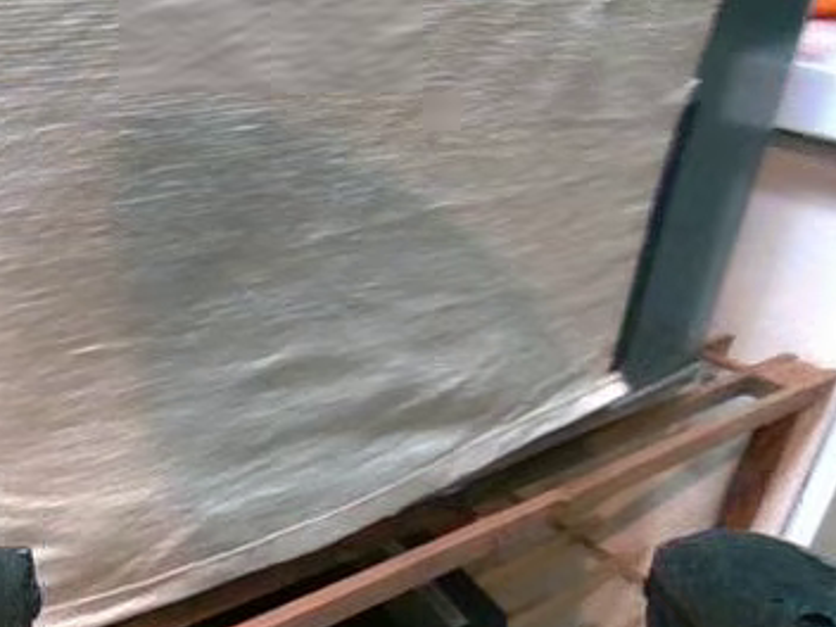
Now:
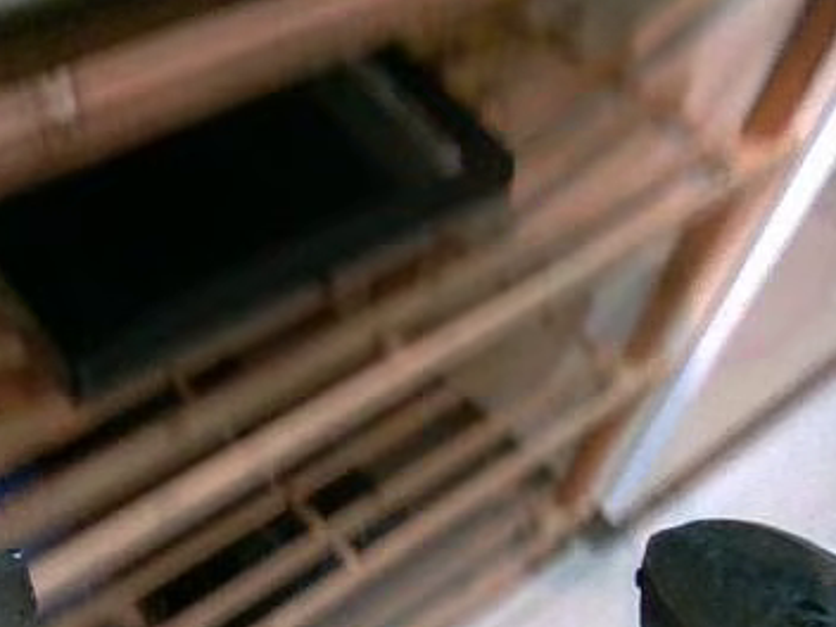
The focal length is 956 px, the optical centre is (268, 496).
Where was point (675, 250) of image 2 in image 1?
out of view
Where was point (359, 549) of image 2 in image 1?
out of view
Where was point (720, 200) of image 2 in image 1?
out of view
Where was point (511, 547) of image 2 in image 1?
out of view
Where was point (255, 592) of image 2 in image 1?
out of view
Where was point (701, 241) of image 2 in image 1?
out of view
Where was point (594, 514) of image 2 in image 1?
out of view
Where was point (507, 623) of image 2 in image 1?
out of view
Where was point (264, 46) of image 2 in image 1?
[331, 607]
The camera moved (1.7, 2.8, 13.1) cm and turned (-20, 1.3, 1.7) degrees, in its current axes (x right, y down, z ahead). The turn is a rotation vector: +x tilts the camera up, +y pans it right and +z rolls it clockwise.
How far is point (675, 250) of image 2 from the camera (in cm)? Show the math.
Match in image 1: out of view, so can't triangulate
Depth ≈ 62.8 cm
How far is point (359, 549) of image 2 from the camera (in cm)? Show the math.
Match in image 1: out of view, so can't triangulate
Depth ≈ 66.0 cm
